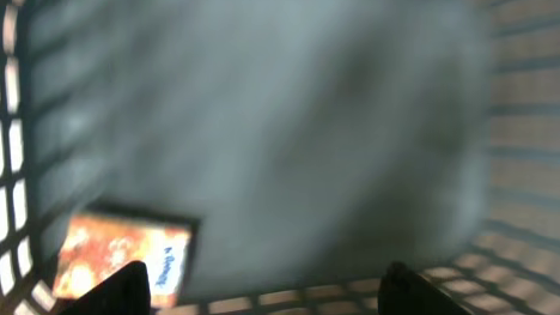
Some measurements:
Input: Compare point (182, 2) with point (464, 36): which one is closer to the camera? Answer in a sentence.
Output: The nearer one is point (182, 2).
Input: From the camera, how far is point (224, 10) in m? No need to be exact. Tell me briefly.
Output: Roughly 0.27 meters from the viewpoint.
Input: What distance is point (405, 8) from the camera at in m? No need to be exact. Answer in a sentence.
Output: It's about 0.32 meters away.
Input: What's the as-the-crow-flies distance from point (464, 36) to point (182, 2) in m? No need to be exact. Tell me briefly.
Output: About 0.24 meters, straight-line.
Input: Tell me if point (294, 295) is nearer to the camera than 0.1 meters.
Output: no
Input: i need the depth for point (382, 143)
I need it in m. No need to be exact. Tell me briefly.
Output: Roughly 0.32 meters from the viewpoint.
Input: Does point (379, 12) sit beyond the 0.61 meters mark from the camera?
Output: no
